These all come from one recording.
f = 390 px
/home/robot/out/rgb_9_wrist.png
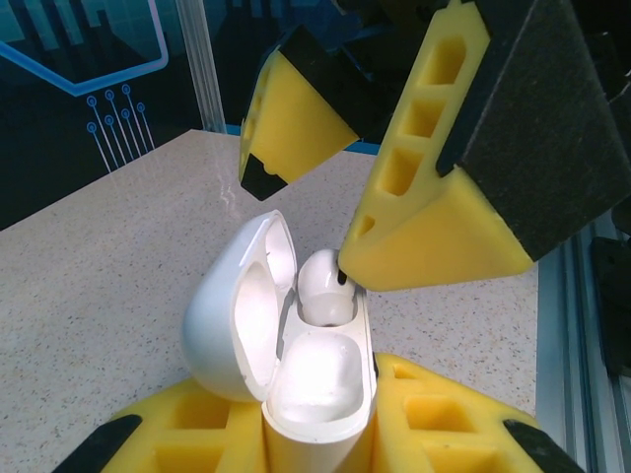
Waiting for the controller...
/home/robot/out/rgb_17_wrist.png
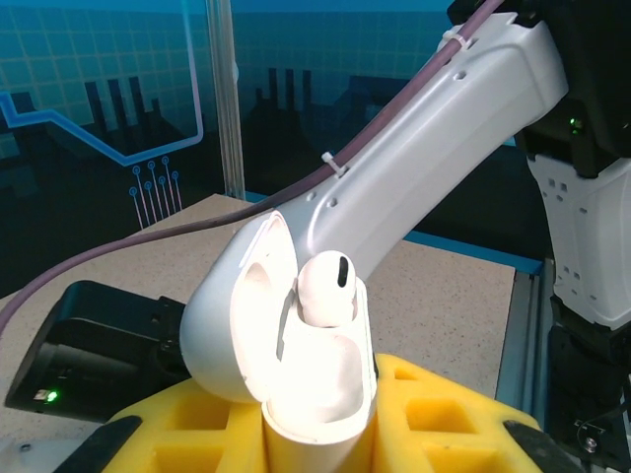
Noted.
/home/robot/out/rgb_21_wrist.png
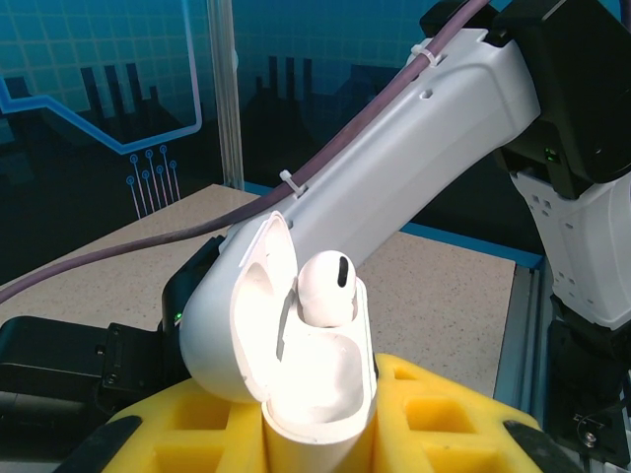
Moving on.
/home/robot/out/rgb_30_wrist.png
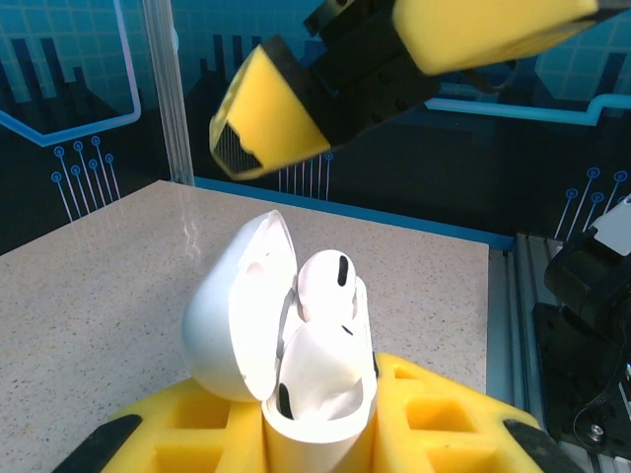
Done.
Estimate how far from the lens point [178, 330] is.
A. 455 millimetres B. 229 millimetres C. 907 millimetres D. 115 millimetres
A
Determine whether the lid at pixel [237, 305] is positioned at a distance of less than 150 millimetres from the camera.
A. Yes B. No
A
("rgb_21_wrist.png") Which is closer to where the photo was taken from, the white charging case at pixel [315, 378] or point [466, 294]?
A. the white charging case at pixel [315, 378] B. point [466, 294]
A
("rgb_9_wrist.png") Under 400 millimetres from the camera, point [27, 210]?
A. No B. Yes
A
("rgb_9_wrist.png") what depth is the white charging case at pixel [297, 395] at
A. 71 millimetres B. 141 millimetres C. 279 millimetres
A
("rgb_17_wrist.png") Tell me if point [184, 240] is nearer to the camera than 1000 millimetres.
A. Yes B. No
A
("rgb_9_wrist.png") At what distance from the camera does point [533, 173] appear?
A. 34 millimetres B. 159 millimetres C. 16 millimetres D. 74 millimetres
D
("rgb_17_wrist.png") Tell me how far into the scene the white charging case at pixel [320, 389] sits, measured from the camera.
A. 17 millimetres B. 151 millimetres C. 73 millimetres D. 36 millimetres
C
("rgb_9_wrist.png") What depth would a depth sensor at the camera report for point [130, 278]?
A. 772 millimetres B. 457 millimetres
B
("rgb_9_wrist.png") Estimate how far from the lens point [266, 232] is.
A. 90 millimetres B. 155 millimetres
A
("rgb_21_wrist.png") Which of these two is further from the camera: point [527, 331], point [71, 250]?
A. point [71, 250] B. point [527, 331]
A
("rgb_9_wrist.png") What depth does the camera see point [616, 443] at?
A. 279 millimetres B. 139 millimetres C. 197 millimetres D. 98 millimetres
A
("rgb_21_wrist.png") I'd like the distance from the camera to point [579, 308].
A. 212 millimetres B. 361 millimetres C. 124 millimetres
B
